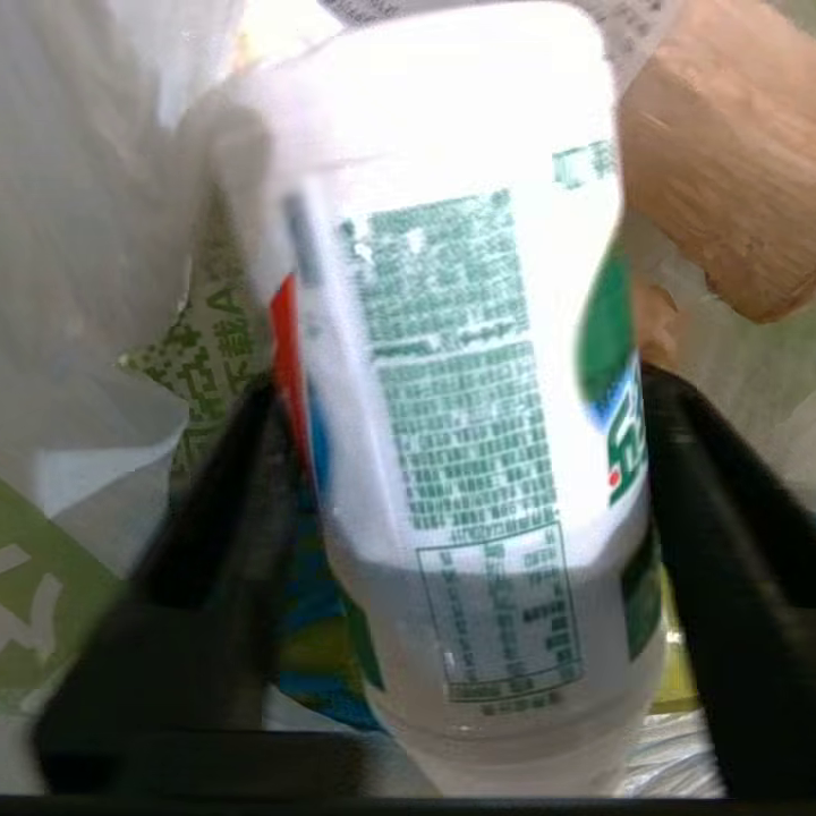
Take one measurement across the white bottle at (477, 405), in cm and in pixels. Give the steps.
True size ≈ 4.1 cm
Opposite edges: (299, 422), (638, 390)
Size in pixels = √((638 − 299)² + (422 − 390)²) = 341 px
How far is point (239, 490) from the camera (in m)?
0.087
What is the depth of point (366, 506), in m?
0.084
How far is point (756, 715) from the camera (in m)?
0.071
